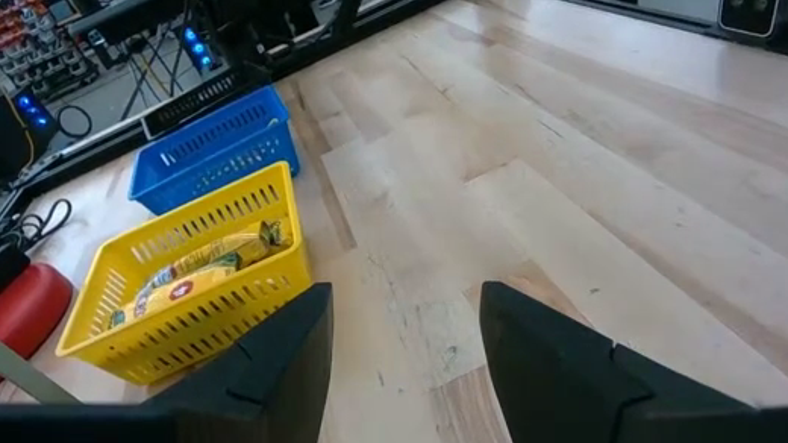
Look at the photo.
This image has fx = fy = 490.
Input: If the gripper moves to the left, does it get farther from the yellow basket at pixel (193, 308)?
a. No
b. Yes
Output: a.
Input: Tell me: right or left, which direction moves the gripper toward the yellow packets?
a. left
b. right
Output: a.
